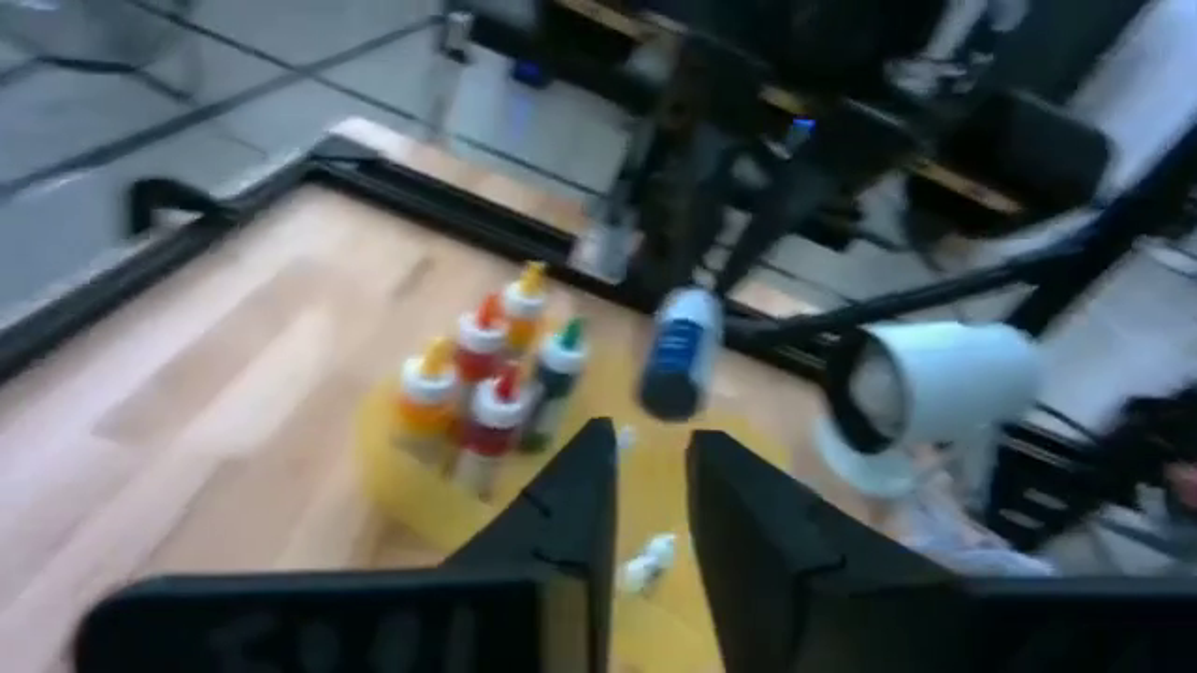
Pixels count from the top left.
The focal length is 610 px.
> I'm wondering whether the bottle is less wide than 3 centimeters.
Yes
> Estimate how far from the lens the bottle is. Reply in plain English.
Close to 15.7 centimeters.
